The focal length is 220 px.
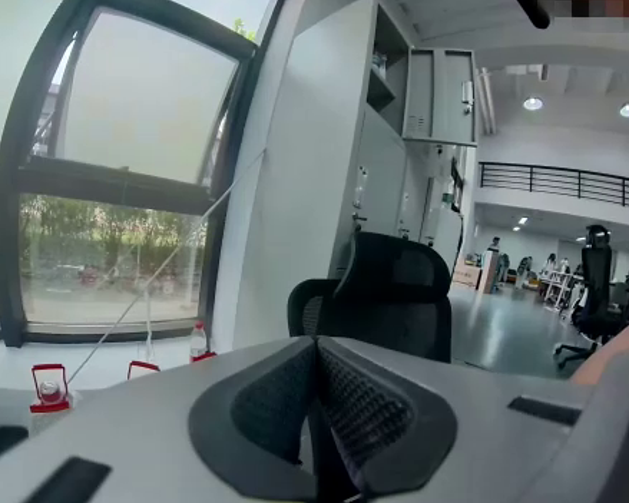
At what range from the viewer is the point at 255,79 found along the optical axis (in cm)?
89.9

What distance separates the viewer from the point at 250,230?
0.81 metres

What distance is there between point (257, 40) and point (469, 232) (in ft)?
20.01

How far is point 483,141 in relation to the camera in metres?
4.88

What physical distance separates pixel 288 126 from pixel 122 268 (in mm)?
964

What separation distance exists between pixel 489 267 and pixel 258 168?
5152 millimetres

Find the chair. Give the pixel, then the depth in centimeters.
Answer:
[387,297], 52.5 centimeters

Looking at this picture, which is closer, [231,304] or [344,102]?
[344,102]

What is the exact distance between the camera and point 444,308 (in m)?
0.63

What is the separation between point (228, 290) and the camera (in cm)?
93.8

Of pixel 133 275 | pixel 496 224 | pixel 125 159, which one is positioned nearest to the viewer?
pixel 125 159

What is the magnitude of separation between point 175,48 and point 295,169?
95.2 centimetres

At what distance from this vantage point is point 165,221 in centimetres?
90.0

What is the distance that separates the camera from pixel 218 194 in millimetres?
959

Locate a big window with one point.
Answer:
[115,199]

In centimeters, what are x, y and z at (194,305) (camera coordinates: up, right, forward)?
(-32.1, -68.7, 114.9)

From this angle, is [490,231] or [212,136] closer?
[212,136]

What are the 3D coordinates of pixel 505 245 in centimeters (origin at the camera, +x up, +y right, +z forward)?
(5.7, 530.8, 491.7)

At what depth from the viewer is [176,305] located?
1085 mm
